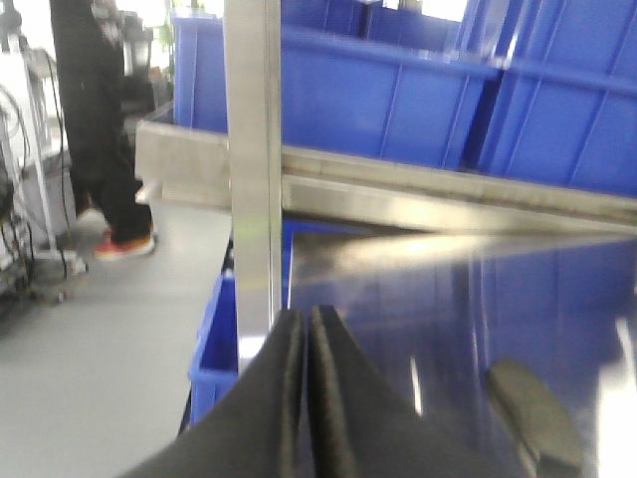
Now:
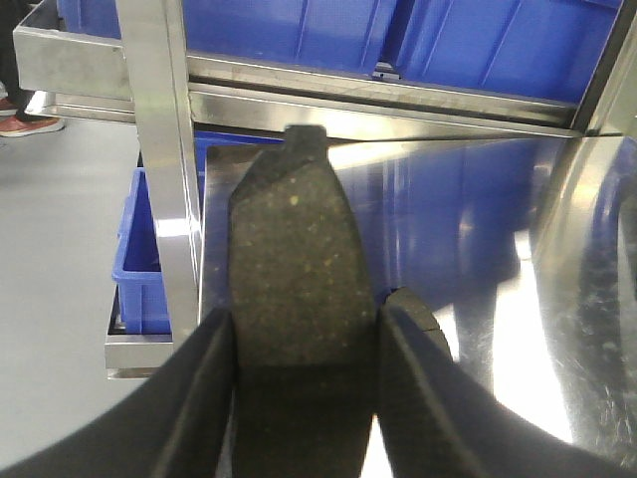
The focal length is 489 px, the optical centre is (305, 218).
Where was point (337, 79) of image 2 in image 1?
[420, 173]
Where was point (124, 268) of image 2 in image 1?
[201, 365]
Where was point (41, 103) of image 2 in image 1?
[149, 193]
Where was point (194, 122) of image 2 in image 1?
[283, 211]
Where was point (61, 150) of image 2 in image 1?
[151, 268]
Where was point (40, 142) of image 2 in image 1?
[134, 261]
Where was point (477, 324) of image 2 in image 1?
[595, 404]
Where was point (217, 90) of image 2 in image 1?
[306, 181]
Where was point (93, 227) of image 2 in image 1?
[170, 340]
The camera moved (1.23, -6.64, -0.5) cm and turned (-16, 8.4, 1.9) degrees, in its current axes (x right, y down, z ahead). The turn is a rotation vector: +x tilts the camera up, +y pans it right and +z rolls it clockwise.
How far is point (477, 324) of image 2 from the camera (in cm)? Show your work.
In image 1: (595, 404)
Lens distortion: small
Without the rotation = (595, 404) rotated by (16, -8.4, -1.9) degrees = (495, 245)
Shift in y = 245 − 324 = -79 px
Pixels from centre = 245 − 218 = 27 px
Depth = (focal length × move down − pixels from centre × move ahead) ÷ shift = (489 × (-6.64) − 27 × (-0.5)) ÷ (-79) = (-3246.96 − (-13.5)) ÷ (-79) = -3233.46 ÷ (-79) = 40.9 cm
